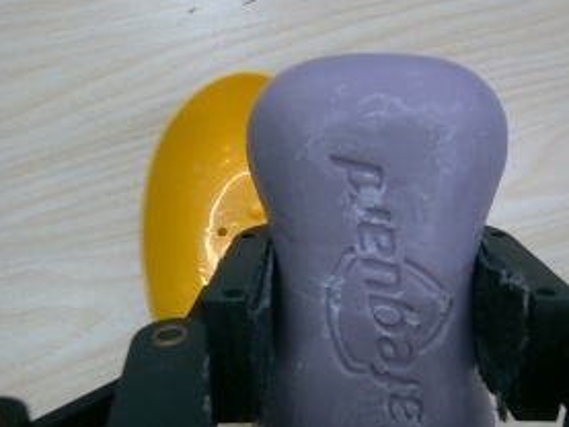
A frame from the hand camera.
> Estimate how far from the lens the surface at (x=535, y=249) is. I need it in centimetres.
20.6
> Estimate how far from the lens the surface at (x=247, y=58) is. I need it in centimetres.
24.6
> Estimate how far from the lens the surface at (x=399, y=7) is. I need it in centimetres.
25.8
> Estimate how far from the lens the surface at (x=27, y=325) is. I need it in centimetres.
20.0
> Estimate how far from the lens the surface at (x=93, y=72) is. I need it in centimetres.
24.4
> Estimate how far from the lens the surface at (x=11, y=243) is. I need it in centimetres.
21.2
